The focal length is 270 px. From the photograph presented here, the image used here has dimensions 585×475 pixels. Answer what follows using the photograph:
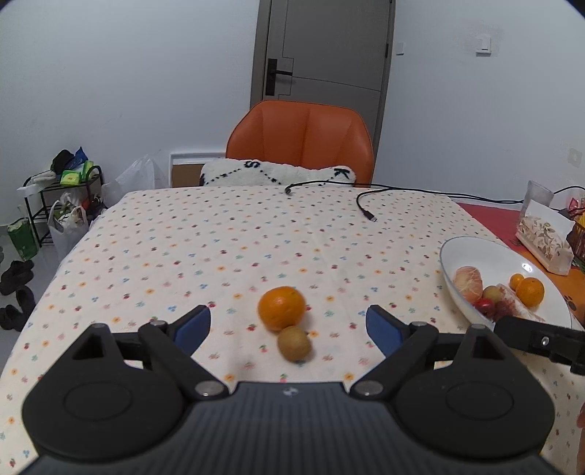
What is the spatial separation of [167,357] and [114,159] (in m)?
1.84

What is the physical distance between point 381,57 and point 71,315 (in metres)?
1.94

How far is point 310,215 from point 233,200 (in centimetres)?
12.9

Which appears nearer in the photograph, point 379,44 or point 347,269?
point 347,269

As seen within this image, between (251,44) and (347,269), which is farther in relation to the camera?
(251,44)

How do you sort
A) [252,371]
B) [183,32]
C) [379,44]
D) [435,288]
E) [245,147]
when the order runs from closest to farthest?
[252,371]
[435,288]
[245,147]
[183,32]
[379,44]

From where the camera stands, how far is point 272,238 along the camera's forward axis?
0.35 metres

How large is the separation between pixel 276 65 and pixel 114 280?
61.20 inches

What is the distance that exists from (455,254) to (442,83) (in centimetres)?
122.1

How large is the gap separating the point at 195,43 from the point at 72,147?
40.93 inches

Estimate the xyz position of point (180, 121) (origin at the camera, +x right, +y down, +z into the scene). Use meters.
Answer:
(-0.663, -0.744, 1.423)

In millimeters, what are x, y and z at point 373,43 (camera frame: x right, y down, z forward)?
(532, -1299, 1341)

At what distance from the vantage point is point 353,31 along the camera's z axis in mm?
1284

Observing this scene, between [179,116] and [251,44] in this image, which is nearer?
[251,44]

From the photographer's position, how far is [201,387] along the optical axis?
0.198 feet

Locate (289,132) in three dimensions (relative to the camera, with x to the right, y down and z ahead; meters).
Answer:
(-0.003, -0.375, 0.854)

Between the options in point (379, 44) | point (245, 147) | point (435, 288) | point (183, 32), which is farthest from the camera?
point (379, 44)

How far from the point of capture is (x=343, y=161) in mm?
821

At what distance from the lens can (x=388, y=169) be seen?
163.2 cm

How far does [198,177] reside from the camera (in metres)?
1.53

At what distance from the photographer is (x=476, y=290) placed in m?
0.24

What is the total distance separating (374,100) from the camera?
5.120 ft

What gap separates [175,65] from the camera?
1234 millimetres
